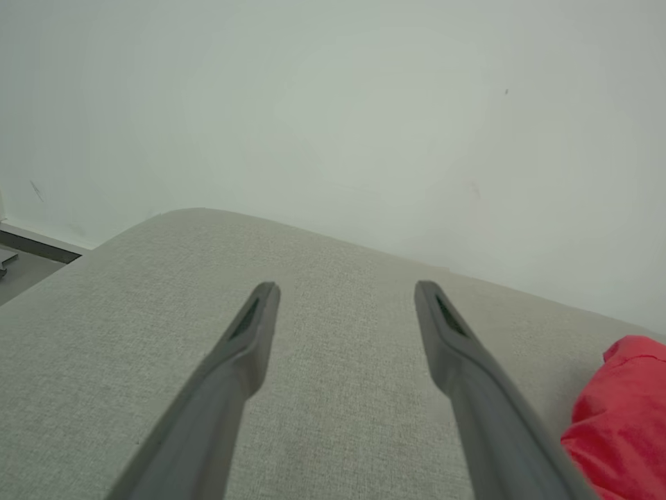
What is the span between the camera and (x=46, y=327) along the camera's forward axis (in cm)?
23.9

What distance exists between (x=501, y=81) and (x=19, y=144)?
3.111 feet

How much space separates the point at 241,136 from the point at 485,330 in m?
0.508

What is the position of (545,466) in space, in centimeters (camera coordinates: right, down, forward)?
(3.3, 3.3, 5.2)

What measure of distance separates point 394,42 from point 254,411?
0.518 m

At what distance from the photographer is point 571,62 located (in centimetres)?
46.1

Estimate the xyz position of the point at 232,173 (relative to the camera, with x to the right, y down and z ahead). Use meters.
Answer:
(-0.189, -0.145, 0.647)

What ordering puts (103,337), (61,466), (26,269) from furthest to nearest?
(26,269) > (103,337) > (61,466)

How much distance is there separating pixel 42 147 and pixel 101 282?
0.631 m

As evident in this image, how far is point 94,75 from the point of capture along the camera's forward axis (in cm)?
60.1

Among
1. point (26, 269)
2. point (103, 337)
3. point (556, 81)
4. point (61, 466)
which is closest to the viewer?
point (61, 466)

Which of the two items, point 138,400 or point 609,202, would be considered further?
point 609,202

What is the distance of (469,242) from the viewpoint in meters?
0.609

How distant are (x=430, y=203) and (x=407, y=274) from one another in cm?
25.3

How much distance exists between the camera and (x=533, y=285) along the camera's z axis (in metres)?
0.616

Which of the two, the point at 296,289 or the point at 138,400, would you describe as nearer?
the point at 138,400

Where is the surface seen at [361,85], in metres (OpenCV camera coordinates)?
(0.047, -0.263, 0.535)

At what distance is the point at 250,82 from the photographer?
56.1 cm

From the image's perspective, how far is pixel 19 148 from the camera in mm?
714

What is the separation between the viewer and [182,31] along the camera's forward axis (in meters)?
0.539

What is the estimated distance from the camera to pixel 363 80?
53.1 centimetres

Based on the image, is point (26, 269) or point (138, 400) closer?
point (138, 400)

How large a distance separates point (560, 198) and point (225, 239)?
1.710 feet
